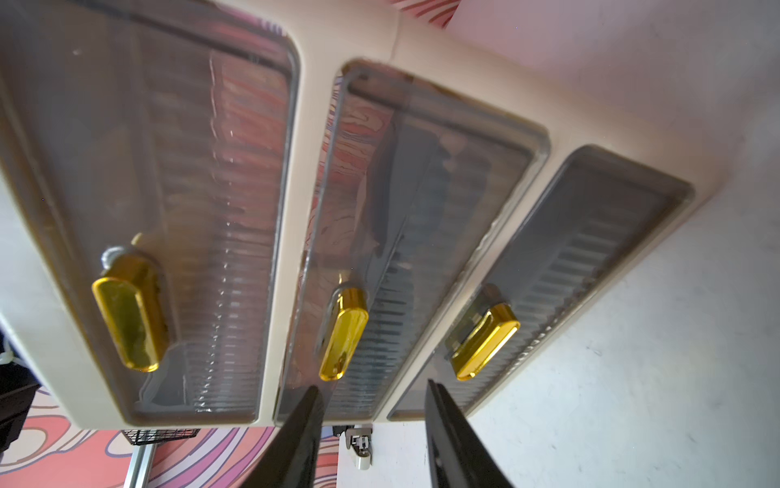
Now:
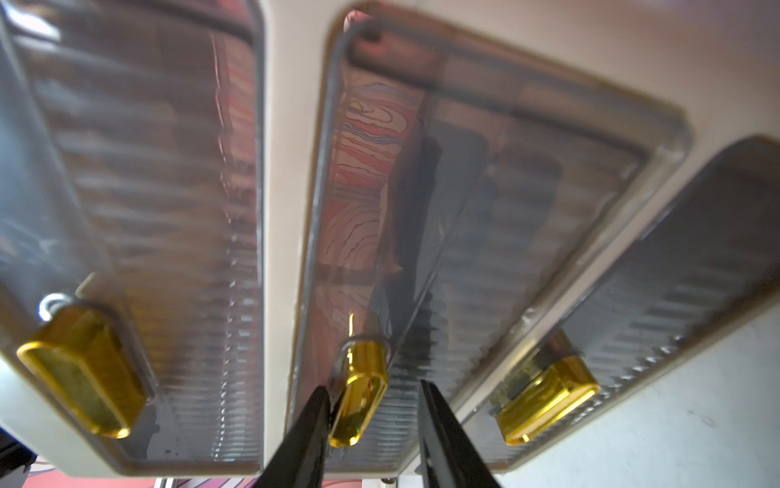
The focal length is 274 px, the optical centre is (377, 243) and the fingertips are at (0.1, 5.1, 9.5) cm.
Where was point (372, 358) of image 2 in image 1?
[356, 299]
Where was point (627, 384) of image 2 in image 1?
[548, 331]
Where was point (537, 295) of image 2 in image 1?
[472, 251]
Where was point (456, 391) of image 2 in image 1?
[419, 334]
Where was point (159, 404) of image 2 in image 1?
[177, 349]
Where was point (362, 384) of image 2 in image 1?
[348, 319]
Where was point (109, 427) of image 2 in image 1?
[141, 363]
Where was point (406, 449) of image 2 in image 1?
[380, 394]
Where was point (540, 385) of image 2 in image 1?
[481, 328]
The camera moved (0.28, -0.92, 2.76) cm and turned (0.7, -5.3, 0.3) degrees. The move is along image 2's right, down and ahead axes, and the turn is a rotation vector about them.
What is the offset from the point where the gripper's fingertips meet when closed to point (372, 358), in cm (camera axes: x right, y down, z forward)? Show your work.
Same point in image 1: (356, 299)
Lens distortion: small
Without the rotation = (356, 299) rotated by (-0.7, 5.3, -0.3) degrees = (382, 302)
Disparity in y = 302 - 358 = -56 px
Pixels from centre = 302 - 243 = 59 px
Depth = (focal length × move down - pixels from centre × move ahead) / disparity = (274 × (-0.92) - 59 × 2.76) / (-56) = (-252.08 - 162.84) / (-56) = -414.92 / (-56) = 7.4 cm
Right of the camera ≈ -0.1 cm
Down from the camera ≈ 2.9 cm
From the fingertips = (right, down, depth) - fingertips = (-0.1, 2.9, 7.4) - (0.1, 5.1, 9.5) = (-0.2, -2.2, -2.1) cm
Would closing now pinch that exact spot? no
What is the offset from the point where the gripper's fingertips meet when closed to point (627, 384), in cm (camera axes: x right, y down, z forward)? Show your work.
Same point in image 1: (548, 331)
Lens distortion: small
Without the rotation = (548, 331) rotated by (-0.7, 5.3, -0.3) degrees = (587, 340)
Disparity in y = 340 - 384 = -44 px
Pixels from centre = 340 - 243 = 97 px
Depth = (focal length × move down - pixels from centre × move ahead) / disparity = (274 × (-0.92) - 97 × 2.76) / (-44) = (-252.08 - 267.72) / (-44) = -519.8 / (-44) = 11.8 cm
Right of the camera ≈ 10.9 cm
Down from the camera ≈ 5.7 cm
From the fingertips = (right, down, depth) - fingertips = (10.9, 5.7, 11.8) - (0.1, 5.1, 9.5) = (10.8, 0.6, 2.3) cm
Would closing now pinch that exact spot? no
